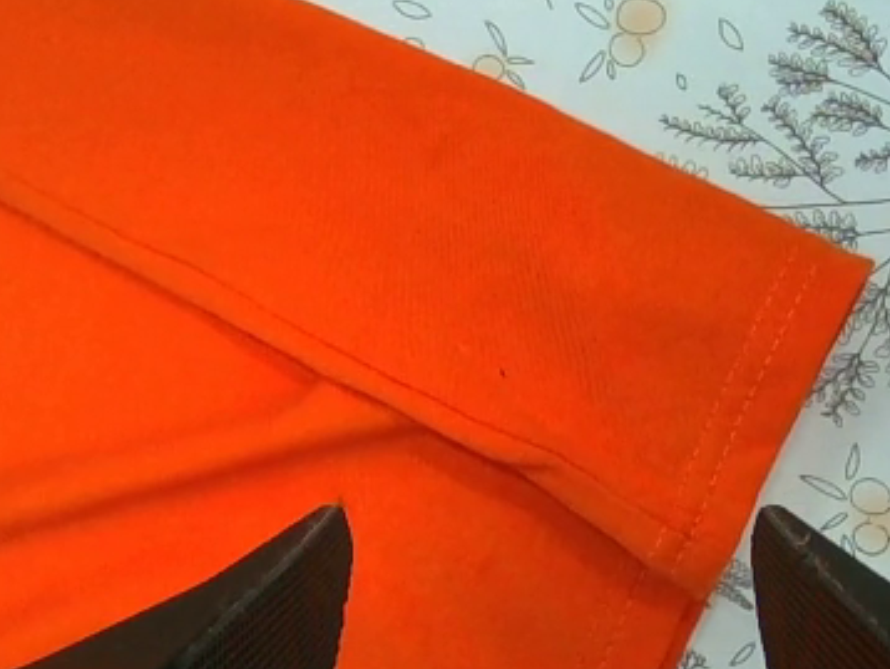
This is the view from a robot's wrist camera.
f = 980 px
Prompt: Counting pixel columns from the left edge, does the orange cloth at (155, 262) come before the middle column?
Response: Yes.

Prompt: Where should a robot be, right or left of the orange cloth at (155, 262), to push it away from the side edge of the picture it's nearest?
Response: Left.

